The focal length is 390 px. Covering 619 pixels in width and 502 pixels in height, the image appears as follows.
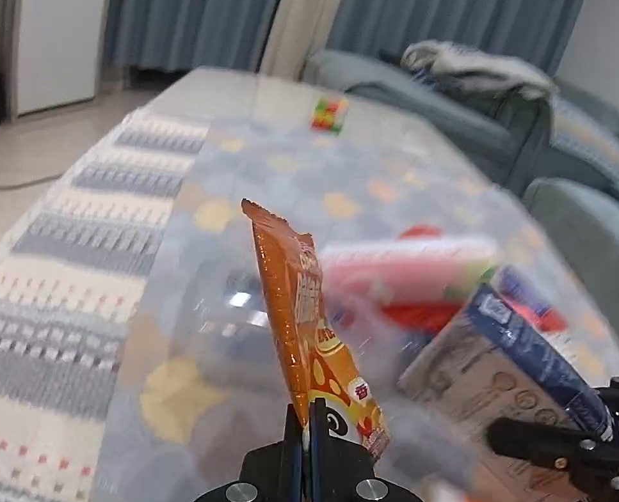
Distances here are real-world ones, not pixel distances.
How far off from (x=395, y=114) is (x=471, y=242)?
908mm

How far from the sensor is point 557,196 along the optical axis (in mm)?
1117

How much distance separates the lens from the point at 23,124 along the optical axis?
1.444 m

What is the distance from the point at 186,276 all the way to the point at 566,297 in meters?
0.464

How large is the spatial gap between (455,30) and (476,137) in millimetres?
1184

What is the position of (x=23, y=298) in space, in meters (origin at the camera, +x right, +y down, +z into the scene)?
(-0.203, 0.025, 0.225)

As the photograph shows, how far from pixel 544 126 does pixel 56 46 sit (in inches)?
81.15

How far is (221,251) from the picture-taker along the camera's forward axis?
319 mm

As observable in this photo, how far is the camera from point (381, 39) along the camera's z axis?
2.046 meters

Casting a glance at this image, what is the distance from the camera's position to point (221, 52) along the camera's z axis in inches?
77.89

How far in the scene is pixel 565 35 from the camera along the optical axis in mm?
1984

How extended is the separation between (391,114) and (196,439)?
3.366 ft

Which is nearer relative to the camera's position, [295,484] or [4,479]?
[295,484]

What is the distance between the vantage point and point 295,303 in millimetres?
114

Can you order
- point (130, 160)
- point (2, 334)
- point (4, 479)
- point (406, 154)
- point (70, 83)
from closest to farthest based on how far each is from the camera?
point (4, 479) < point (2, 334) < point (130, 160) < point (406, 154) < point (70, 83)

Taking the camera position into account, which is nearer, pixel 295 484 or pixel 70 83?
pixel 295 484

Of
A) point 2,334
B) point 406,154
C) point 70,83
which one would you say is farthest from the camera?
point 70,83

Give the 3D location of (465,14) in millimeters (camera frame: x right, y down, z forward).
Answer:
(927, -1490, 1964)

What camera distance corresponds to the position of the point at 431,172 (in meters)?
0.639

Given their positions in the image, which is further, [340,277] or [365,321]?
[340,277]

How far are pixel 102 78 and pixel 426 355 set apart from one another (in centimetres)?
239.3

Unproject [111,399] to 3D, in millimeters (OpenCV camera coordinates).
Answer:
(-111, 78, 187)

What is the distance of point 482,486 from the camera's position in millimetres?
189
